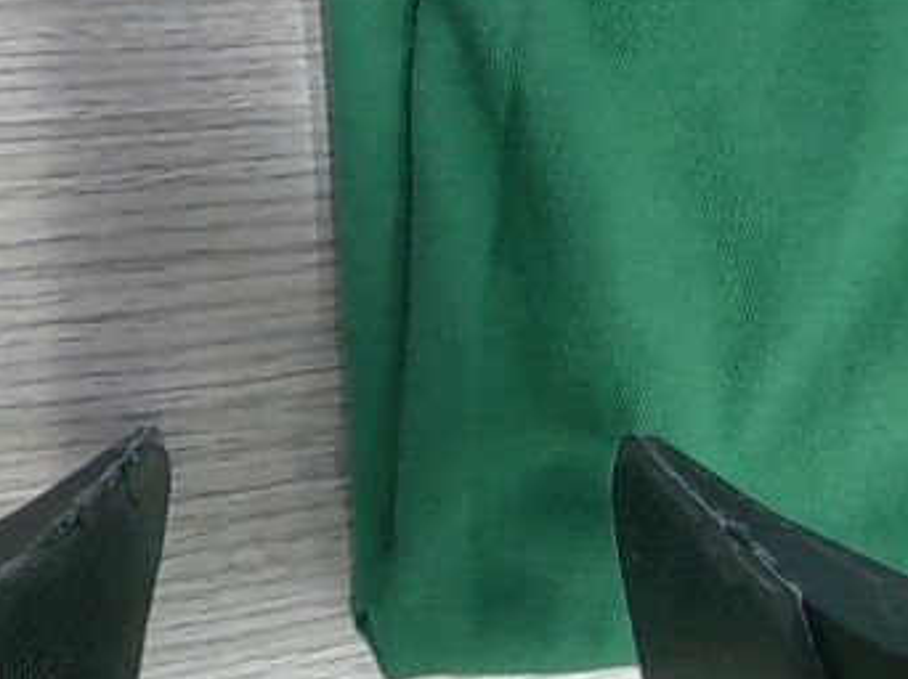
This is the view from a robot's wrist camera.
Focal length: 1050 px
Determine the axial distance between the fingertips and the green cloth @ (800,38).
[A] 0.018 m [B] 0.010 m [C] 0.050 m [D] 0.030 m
[C]
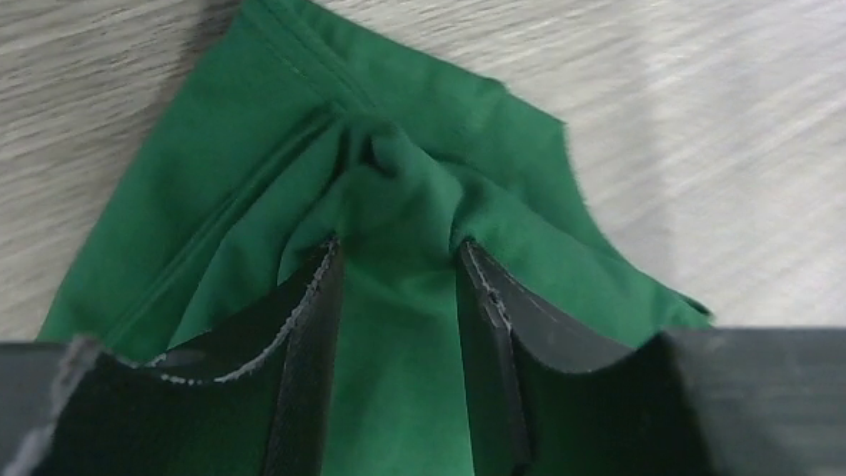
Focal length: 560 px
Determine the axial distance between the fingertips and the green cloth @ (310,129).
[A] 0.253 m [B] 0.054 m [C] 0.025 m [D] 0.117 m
[C]
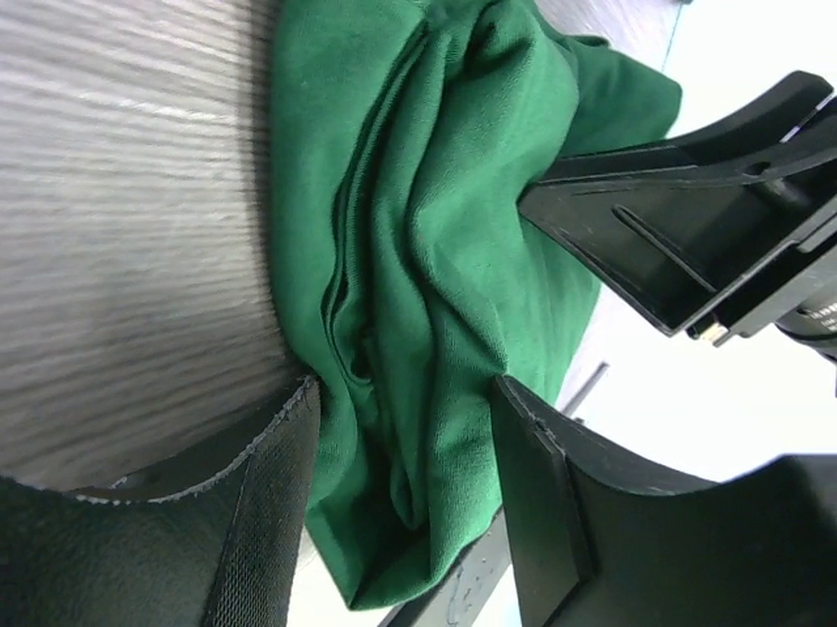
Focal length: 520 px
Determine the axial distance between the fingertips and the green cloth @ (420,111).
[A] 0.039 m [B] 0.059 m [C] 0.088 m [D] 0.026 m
[A]
